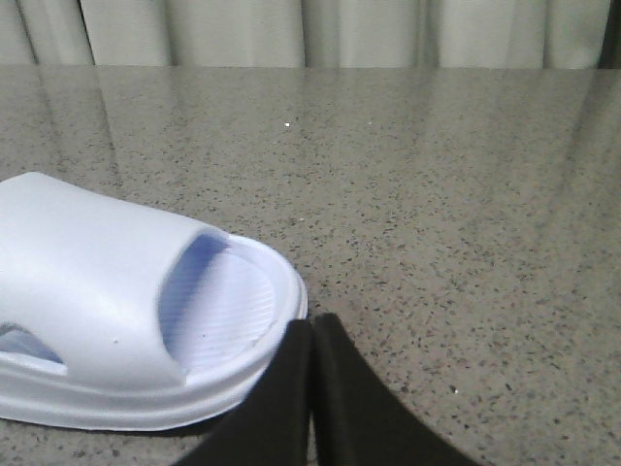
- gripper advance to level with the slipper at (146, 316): 3.5 centimetres
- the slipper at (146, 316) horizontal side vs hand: Left
